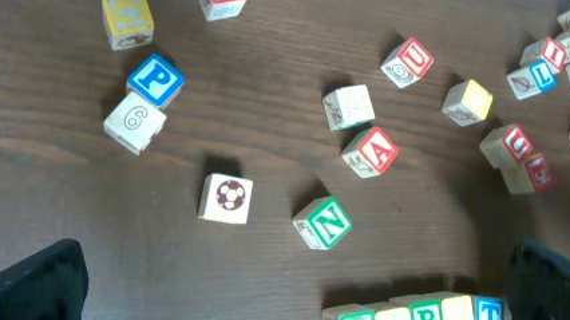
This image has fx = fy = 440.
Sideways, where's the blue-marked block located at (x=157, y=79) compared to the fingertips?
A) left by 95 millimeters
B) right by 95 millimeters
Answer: A)
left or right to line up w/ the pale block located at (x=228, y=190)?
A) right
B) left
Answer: B)
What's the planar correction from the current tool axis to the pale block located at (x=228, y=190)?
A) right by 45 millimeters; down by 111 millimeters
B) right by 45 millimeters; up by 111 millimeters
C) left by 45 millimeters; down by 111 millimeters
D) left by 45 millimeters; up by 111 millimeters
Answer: C)
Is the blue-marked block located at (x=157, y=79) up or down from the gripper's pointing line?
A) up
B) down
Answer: B)
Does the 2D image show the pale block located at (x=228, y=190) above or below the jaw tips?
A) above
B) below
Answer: A)
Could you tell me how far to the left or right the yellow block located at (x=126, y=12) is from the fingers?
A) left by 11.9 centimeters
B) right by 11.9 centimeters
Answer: A)
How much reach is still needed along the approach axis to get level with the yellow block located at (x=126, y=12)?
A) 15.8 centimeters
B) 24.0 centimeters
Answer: B)
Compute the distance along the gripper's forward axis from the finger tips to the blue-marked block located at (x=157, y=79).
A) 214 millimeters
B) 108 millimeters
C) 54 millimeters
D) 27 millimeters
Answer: A)
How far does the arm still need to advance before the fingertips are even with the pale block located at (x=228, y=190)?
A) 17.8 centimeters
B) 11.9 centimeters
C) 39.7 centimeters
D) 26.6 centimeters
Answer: A)
